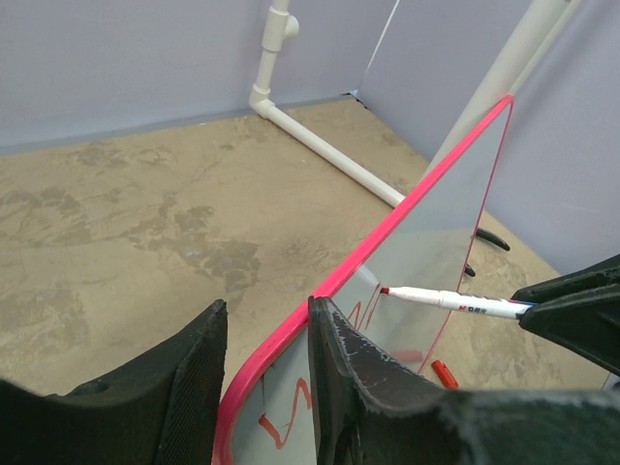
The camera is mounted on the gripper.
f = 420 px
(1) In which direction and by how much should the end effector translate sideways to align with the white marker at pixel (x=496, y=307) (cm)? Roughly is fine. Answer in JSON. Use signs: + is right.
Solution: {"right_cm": 12}
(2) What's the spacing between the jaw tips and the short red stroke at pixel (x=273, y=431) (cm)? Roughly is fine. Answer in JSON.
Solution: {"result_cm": 5}
